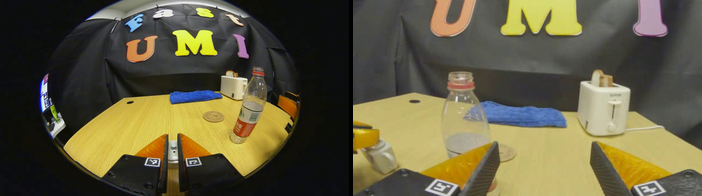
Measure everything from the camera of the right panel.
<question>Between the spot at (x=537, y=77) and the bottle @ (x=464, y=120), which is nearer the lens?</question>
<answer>bottle @ (x=464, y=120)</answer>
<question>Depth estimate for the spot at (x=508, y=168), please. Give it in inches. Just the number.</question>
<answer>14.1</answer>
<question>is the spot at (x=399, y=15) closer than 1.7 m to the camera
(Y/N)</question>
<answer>Y</answer>
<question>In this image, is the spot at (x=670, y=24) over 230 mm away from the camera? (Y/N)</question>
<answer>Y</answer>
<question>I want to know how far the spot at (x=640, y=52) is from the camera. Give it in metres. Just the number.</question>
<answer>0.588</answer>
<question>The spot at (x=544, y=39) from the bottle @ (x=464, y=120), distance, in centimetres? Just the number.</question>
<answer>61.8</answer>
